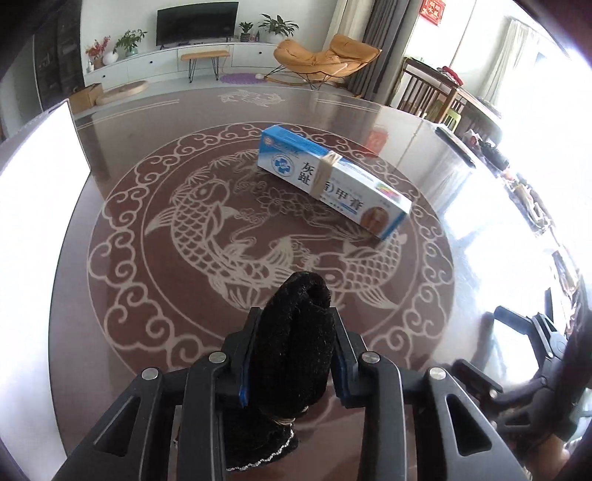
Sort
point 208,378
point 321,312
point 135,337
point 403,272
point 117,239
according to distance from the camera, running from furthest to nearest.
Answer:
point 403,272
point 117,239
point 135,337
point 321,312
point 208,378

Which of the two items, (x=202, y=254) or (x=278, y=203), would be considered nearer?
(x=202, y=254)

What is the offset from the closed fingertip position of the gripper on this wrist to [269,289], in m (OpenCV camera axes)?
(-0.014, -0.011, 0.033)

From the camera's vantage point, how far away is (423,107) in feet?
5.197

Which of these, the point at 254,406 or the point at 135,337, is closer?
the point at 254,406

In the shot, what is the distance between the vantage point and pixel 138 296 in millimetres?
138

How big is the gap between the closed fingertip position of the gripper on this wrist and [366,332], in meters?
0.072

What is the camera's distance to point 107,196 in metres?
0.178

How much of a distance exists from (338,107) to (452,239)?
34.7 centimetres

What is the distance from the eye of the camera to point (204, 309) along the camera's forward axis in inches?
5.73

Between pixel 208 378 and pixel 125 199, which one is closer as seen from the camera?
pixel 208 378

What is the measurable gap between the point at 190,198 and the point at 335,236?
140 mm

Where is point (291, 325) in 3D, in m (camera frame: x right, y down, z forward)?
(0.001, 0.028, 0.089)

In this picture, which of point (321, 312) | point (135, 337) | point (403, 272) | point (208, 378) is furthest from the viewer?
point (403, 272)

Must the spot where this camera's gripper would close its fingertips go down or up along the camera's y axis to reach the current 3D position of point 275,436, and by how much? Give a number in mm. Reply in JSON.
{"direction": "down", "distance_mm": 46}

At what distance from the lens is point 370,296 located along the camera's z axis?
180mm

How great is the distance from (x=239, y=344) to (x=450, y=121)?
250.5cm

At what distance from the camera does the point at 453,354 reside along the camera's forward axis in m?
0.161

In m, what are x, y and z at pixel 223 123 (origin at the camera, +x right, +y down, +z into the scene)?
(-0.097, -0.195, 0.284)

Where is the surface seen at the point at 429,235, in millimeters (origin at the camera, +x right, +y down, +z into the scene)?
(169, -24, 237)

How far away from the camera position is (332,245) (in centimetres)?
20.0

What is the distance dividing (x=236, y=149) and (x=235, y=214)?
10.7cm

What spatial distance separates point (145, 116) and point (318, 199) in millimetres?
342

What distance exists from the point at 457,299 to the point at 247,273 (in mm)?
218

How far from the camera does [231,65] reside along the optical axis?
5.798 ft

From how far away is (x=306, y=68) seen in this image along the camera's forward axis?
131.9 centimetres

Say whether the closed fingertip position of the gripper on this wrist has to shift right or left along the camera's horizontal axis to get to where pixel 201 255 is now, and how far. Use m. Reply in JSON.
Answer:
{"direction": "left", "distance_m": 0.068}
